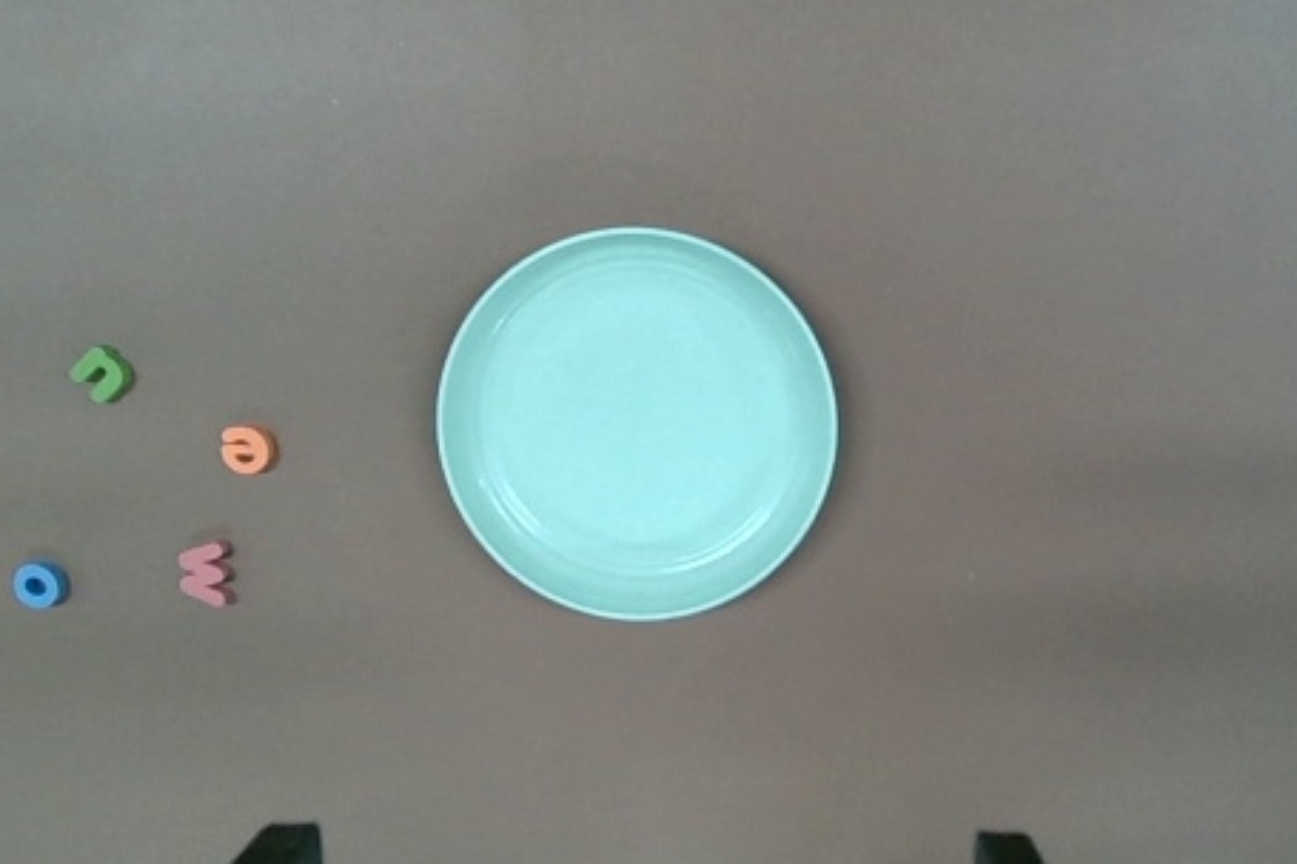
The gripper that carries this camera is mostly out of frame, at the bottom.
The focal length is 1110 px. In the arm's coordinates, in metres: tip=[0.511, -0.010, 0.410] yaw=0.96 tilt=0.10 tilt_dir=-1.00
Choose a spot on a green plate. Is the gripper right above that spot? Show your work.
Green plate: pixel (639, 423)
Going straight down, the gripper lands at: (731, 408)
Gap right in the image ~ -0.046 m
Gap up in the image ~ -0.008 m
Image right, in the arm's axes = (cos(yaw), sin(yaw)) = (cos(0.96), sin(0.96)) = (0.574, 0.819)
Image up, in the arm's axes = (-sin(yaw), cos(yaw)) = (-0.819, 0.574)
Move = gap right * image right + gap up * image up = -0.046 * (0.574, 0.819) + (-0.008) * (-0.819, 0.574) = (-0.020, -0.042) m
Goal = tip + move = (0.511, -0.010) + (-0.020, -0.042) = (0.491, -0.052) m
Distance to move = sqrt((-0.020)**2 + (-0.042)**2) = 0.047 m
Lined up (within 0.02 m)? 0.047 >= 0.02, so no
